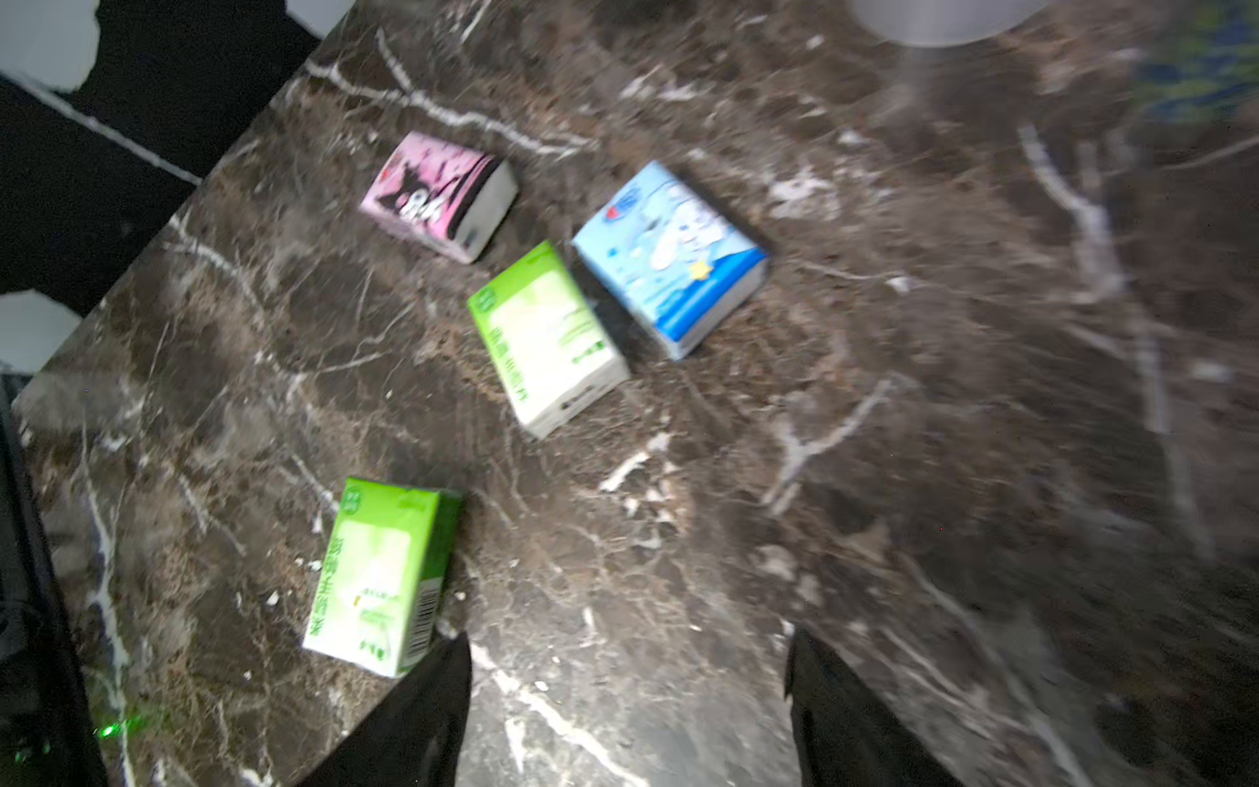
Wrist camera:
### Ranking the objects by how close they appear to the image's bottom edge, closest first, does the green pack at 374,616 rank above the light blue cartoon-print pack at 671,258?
yes

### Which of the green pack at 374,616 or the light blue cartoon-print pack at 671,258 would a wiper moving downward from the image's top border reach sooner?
the light blue cartoon-print pack

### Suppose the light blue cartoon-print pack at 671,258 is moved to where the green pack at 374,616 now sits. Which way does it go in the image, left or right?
left

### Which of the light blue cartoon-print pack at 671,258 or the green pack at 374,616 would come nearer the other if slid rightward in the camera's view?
the green pack

